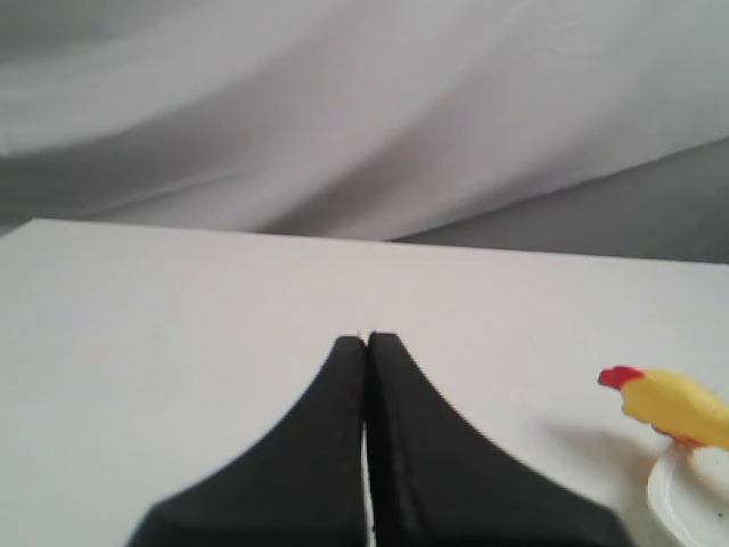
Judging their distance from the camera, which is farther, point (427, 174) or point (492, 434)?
point (427, 174)

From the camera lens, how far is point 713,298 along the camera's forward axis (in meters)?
0.587

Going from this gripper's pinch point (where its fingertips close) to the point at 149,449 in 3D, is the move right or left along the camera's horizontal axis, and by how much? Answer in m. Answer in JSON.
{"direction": "left", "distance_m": 0.146}

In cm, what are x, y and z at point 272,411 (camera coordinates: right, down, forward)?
(-6.7, 12.2, 42.0)

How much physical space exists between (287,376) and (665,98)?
659 mm

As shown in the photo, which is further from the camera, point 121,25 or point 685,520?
point 121,25

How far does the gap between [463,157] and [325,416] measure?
2.552 ft

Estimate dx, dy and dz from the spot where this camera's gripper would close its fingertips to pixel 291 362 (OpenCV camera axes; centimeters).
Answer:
(-6.2, 6.5, 35.6)

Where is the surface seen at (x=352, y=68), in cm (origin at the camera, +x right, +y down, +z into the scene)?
(-1.3, -23.2, 72.8)

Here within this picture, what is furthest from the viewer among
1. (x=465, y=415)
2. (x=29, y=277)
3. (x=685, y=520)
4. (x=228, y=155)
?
(x=228, y=155)

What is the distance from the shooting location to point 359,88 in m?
0.743

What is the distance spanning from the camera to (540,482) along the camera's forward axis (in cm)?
6.3

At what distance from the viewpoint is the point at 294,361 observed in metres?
0.478

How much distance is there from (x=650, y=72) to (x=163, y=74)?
63.9 centimetres

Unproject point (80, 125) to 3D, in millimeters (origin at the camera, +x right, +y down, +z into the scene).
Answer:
(-352, -153, 707)

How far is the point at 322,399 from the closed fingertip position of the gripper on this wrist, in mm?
35

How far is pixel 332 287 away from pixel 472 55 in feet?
1.258

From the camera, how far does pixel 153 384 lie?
0.448 metres

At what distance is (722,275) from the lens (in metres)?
0.634

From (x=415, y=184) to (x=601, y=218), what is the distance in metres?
0.303

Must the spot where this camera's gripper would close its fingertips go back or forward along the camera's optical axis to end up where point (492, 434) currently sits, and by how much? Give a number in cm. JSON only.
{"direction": "forward", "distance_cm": 28.4}

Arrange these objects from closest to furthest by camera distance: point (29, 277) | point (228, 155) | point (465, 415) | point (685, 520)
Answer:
point (685, 520) < point (465, 415) < point (29, 277) < point (228, 155)

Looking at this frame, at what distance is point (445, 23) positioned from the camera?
0.723m

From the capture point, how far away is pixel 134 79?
686mm

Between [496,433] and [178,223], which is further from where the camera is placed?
[178,223]

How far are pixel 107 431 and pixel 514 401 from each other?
0.985 feet

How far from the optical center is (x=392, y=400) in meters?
0.087
